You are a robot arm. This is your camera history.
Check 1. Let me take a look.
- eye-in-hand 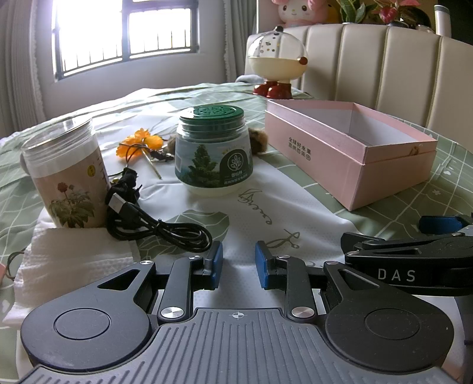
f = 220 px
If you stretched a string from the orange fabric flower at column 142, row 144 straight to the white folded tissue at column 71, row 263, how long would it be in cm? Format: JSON {"estimate_cm": 21}
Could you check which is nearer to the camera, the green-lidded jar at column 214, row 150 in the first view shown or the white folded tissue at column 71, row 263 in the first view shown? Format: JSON {"estimate": "white folded tissue"}
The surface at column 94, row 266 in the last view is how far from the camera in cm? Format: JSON {"estimate_cm": 14}
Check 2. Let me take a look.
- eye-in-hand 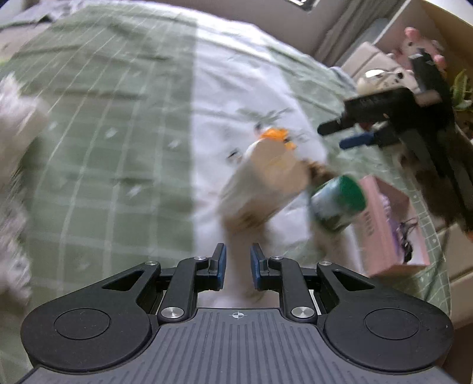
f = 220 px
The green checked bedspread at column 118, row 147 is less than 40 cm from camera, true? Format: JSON {"estimate": true}
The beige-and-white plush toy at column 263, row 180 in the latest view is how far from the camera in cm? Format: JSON {"estimate_cm": 21}
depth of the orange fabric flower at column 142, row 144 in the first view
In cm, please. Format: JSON {"estimate_cm": 30}
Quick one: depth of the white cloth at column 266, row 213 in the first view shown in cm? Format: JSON {"estimate_cm": 20}
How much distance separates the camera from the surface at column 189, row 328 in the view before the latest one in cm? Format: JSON {"estimate_cm": 5}
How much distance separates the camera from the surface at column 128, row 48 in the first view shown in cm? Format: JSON {"estimate_cm": 148}
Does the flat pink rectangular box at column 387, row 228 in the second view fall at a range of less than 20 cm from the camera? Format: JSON {"estimate": false}
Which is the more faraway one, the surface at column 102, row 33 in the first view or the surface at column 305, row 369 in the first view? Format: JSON {"estimate": "surface at column 102, row 33 in the first view"}
